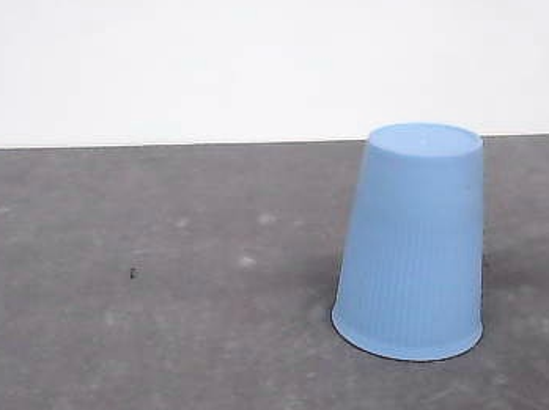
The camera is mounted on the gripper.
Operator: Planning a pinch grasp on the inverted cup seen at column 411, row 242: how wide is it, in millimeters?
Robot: around 71 millimetres
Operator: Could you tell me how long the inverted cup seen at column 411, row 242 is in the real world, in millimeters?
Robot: around 126 millimetres
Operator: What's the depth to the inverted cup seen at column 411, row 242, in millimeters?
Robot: around 358 millimetres
